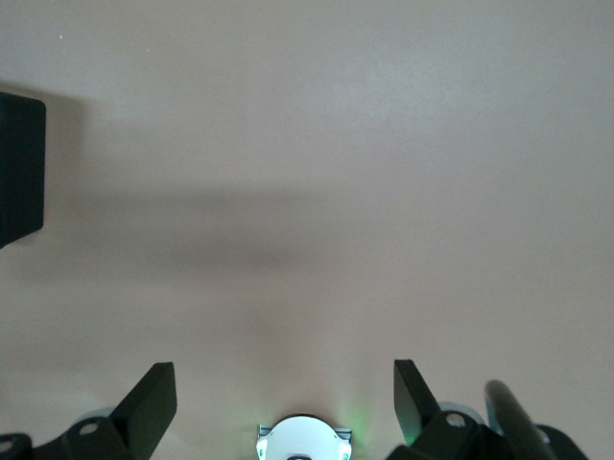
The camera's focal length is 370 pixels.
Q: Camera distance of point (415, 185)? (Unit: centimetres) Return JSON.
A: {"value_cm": 60}
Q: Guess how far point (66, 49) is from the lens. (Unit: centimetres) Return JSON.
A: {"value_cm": 58}
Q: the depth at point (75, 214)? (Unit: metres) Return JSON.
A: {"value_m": 0.65}
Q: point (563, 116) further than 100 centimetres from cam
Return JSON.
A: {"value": false}
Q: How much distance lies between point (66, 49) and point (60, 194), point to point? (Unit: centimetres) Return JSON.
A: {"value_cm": 24}
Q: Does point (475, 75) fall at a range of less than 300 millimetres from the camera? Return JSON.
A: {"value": false}
